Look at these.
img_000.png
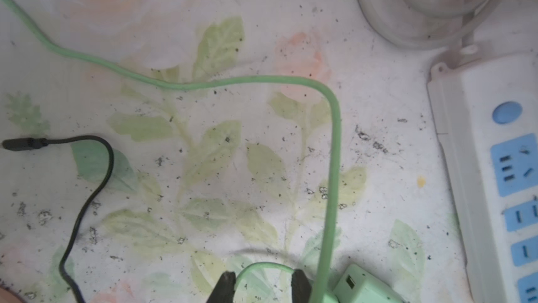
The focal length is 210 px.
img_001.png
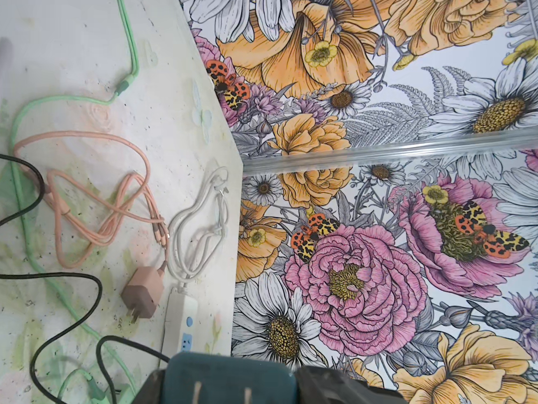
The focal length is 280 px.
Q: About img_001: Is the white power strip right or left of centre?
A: Left.
